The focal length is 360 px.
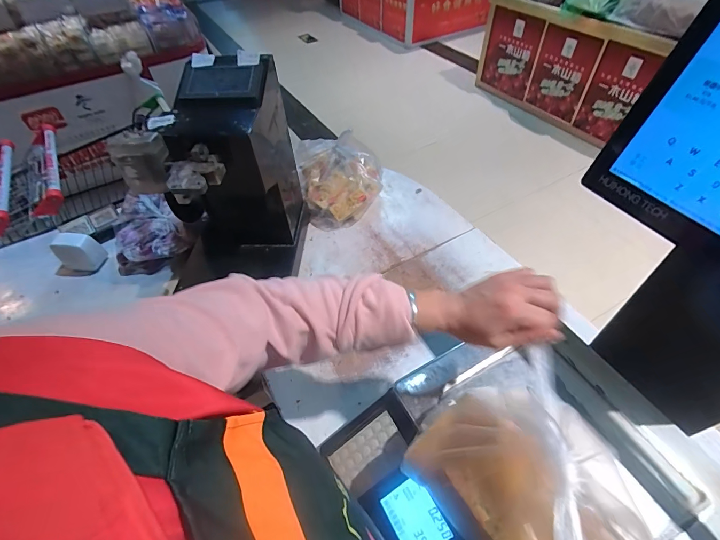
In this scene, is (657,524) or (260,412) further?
(657,524)

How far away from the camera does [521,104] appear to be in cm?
241.0

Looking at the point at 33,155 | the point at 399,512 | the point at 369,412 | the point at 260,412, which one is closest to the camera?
the point at 260,412

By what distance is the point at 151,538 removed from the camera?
0.164 metres

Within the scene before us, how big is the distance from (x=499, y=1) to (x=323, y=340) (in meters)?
2.385

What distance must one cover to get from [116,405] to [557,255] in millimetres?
2398

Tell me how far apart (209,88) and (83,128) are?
6.478ft

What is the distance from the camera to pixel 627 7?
1.665 metres

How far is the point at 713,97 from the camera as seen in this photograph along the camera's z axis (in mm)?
319

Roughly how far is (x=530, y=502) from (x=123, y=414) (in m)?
0.330

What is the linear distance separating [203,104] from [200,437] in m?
0.569

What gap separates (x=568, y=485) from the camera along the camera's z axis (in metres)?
0.289

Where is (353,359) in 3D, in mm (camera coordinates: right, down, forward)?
(-12, 179, 724)

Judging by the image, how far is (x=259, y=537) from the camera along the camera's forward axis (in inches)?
8.66

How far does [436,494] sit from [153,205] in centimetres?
91.6

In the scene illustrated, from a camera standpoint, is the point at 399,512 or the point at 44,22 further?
the point at 44,22

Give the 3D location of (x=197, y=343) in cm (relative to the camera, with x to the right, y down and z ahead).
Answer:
(-13.9, 6.3, 30.9)

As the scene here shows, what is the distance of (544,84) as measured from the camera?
2212mm

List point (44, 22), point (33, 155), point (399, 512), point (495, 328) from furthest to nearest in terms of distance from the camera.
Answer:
point (44, 22) → point (33, 155) → point (399, 512) → point (495, 328)

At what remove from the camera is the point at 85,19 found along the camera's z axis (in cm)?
195.8

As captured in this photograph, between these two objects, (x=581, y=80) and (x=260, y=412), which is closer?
(x=260, y=412)

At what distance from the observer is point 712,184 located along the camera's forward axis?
0.331 meters

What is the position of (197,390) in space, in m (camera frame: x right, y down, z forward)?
(-0.113, 0.083, 0.250)
